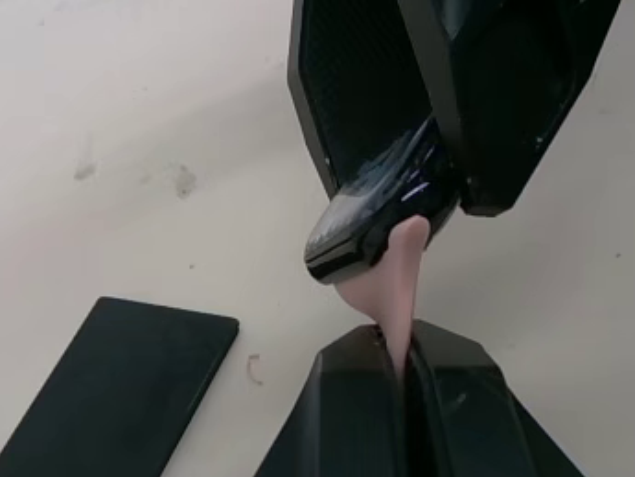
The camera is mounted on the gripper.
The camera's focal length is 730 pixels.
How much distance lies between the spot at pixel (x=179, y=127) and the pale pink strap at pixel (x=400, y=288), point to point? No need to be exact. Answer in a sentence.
I'd say 229 mm.

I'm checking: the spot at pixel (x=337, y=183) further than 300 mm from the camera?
No

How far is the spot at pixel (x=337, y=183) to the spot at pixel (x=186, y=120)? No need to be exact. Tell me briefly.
Roughly 193 mm in a straight line.

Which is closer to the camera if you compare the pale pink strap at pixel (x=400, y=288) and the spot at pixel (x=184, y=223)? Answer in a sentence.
The pale pink strap at pixel (x=400, y=288) is nearer the lens.

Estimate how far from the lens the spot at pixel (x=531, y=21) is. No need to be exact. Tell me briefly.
85 mm.

